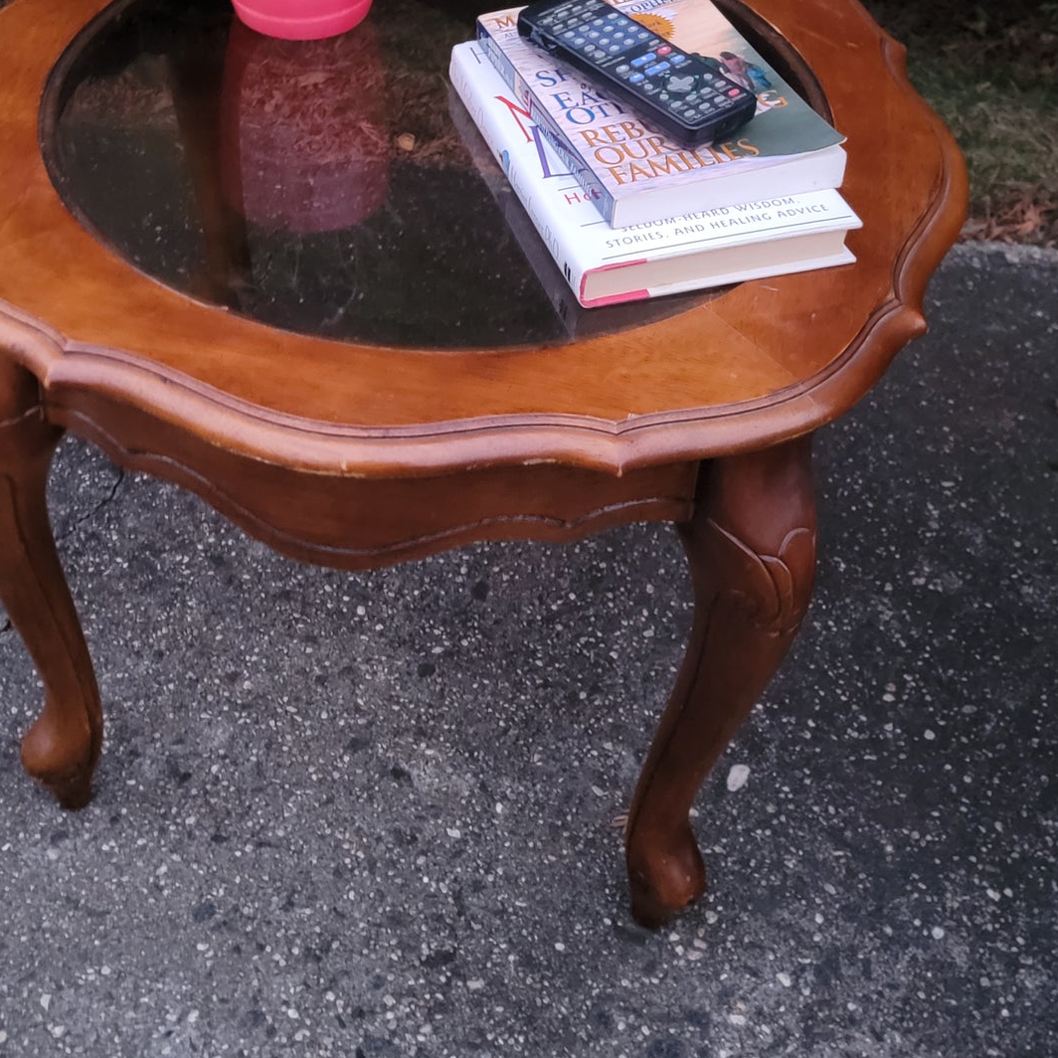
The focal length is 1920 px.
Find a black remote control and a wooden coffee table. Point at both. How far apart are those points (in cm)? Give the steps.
Black remote control: at (639, 67), depth ≈ 110.8 cm
Wooden coffee table: at (391, 300), depth ≈ 105.6 cm
Gap in the image plane ≈ 19.6 cm
Depth gap = 110.8 − 105.6 = 5.2 cm
Straight-line distance = √(gap in the image plane² + depth gap²) = √(19.6² + 5.2²) = 20.3 cm
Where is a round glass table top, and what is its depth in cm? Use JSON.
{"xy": [329, 151], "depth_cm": 117.5}
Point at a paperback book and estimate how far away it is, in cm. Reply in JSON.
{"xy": [651, 241], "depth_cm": 103.0}
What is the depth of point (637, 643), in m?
1.439
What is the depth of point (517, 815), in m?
1.317
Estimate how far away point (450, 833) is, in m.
1.305
